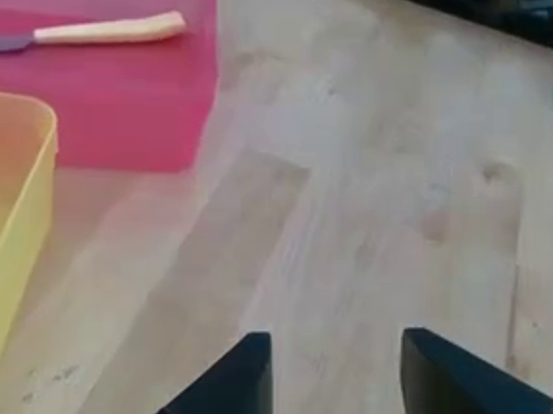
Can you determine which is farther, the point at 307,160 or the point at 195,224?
the point at 307,160

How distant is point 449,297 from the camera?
1.174 ft

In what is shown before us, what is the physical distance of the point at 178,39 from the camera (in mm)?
486

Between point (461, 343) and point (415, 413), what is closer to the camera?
point (415, 413)

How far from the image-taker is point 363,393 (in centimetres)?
30.4

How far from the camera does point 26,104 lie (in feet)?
1.005

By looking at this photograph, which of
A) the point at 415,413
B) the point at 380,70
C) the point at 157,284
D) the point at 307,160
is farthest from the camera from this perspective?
the point at 380,70

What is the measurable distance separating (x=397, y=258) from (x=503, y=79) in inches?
9.95

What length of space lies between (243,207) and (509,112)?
25.5 cm

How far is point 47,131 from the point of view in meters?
0.314

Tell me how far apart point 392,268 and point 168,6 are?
26.1cm

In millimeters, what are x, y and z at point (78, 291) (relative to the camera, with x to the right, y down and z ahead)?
(-102, 44, 318)

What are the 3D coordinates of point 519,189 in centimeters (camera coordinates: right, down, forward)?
(17.0, -1.2, 43.9)

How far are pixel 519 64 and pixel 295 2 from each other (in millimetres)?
207

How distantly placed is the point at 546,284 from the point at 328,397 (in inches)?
6.57

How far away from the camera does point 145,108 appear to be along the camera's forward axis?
35.3 cm

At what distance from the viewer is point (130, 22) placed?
46.7cm

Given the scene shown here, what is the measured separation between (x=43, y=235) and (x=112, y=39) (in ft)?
0.636

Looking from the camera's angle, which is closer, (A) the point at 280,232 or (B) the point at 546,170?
(A) the point at 280,232

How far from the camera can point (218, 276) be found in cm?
34.1

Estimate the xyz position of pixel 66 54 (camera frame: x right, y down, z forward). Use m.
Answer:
(-0.152, -0.110, 0.456)

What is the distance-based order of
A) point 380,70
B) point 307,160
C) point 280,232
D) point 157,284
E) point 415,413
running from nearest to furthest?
1. point 415,413
2. point 157,284
3. point 280,232
4. point 307,160
5. point 380,70

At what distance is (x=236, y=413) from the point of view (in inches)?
2.85
